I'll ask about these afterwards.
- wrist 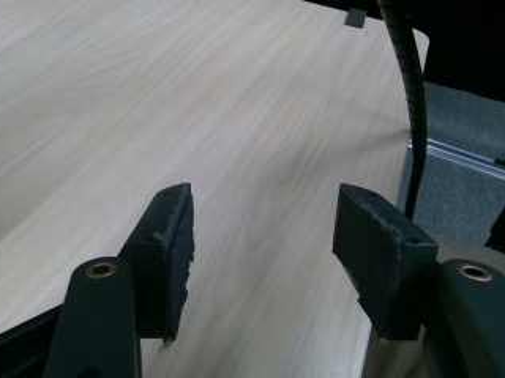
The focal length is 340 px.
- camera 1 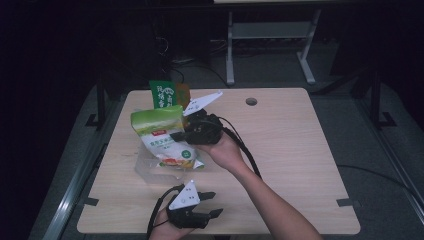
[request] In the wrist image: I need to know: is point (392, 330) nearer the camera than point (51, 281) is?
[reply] yes
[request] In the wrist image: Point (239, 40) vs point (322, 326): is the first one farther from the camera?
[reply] yes
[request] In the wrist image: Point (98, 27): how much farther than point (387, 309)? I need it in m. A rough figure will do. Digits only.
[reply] 0.25
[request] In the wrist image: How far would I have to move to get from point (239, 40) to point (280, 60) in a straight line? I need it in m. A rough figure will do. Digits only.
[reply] 0.05
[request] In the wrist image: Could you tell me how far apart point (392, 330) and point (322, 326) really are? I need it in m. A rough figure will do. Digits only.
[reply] 0.09
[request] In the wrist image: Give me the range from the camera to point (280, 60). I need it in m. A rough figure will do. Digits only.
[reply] 0.32
